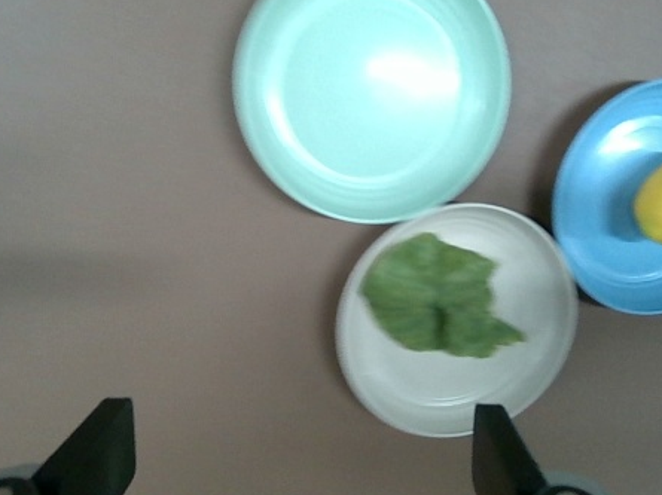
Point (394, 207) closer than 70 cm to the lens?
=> Yes.
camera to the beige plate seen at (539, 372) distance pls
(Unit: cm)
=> 49.3 cm.
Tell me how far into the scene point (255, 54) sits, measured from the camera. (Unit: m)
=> 0.399 m.
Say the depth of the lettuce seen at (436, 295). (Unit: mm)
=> 451 mm.
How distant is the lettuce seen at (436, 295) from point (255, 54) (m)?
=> 0.226 m.
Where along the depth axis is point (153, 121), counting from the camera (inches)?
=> 16.2 in.
